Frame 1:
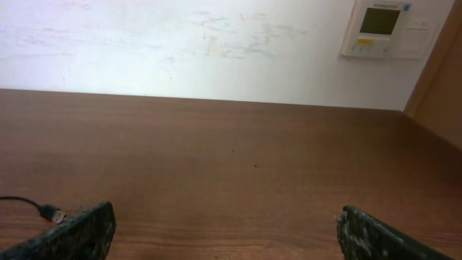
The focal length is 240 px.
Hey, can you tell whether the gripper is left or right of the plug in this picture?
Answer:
Right
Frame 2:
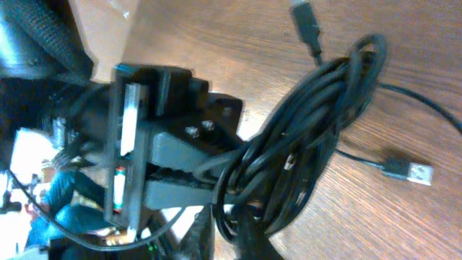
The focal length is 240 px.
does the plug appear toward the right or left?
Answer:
Right
